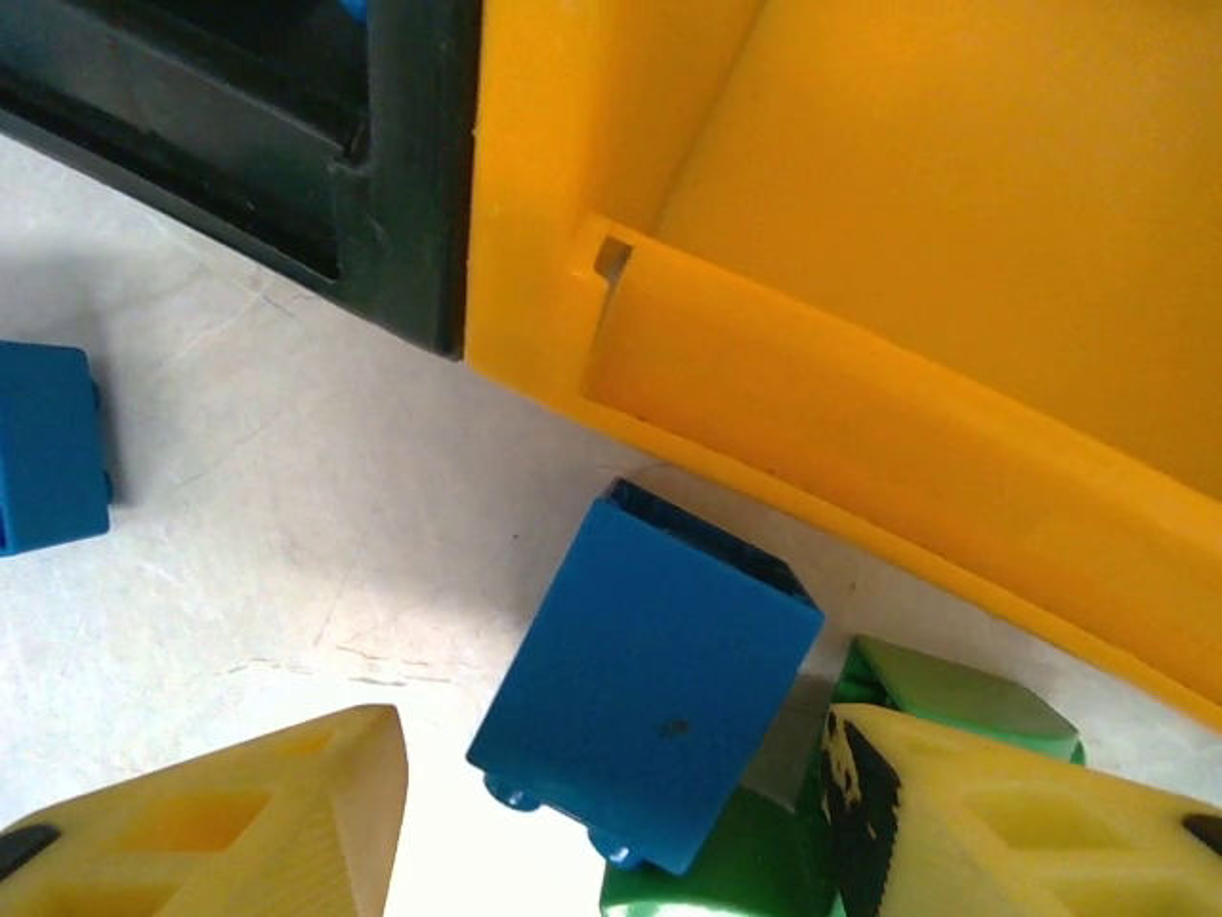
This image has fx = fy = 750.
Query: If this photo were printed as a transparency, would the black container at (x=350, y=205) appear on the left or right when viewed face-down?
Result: right
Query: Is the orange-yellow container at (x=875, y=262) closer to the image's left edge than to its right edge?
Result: no
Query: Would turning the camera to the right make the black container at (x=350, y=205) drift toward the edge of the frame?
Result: yes
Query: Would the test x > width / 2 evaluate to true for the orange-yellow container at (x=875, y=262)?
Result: yes
